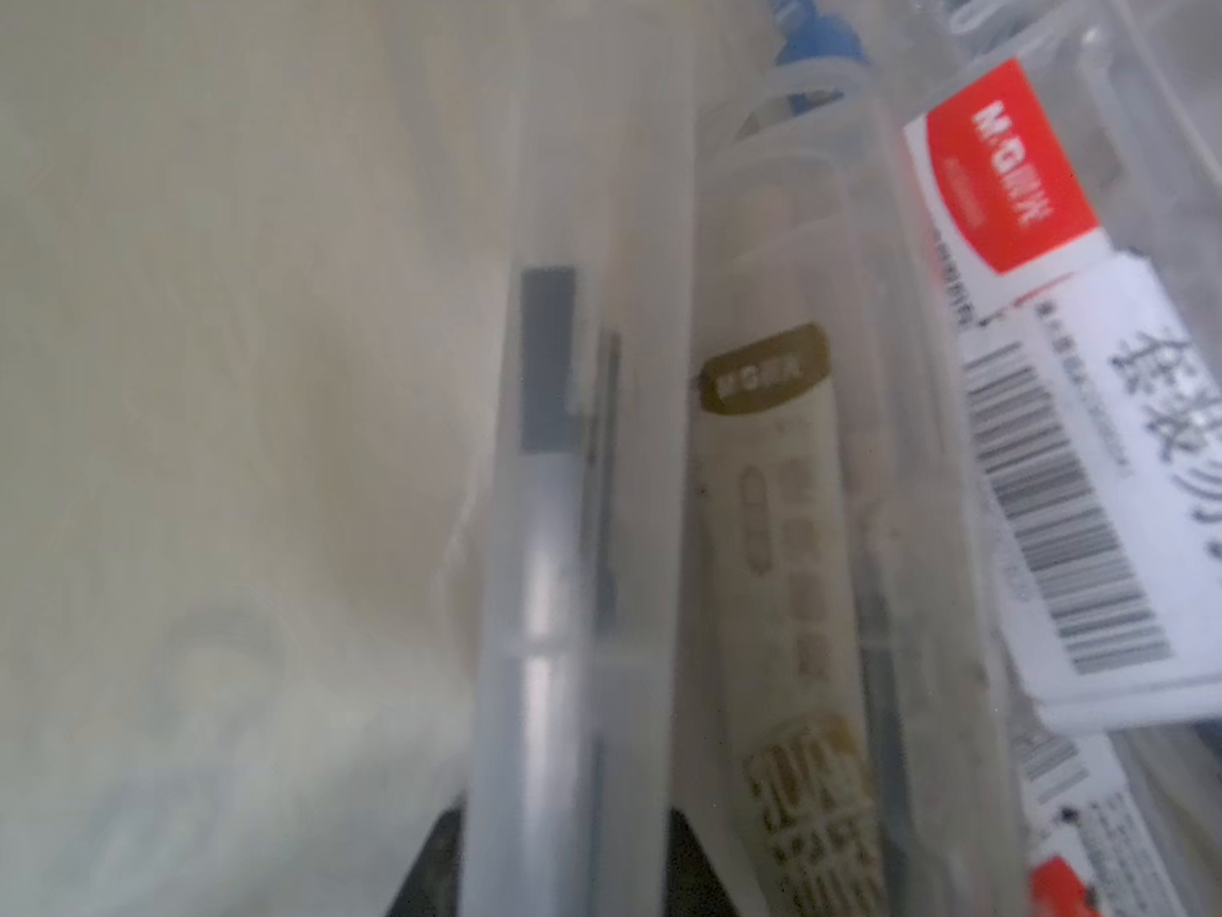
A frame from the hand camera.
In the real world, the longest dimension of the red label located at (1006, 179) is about 2.1 cm.
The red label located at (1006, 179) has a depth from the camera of 8.1 cm.
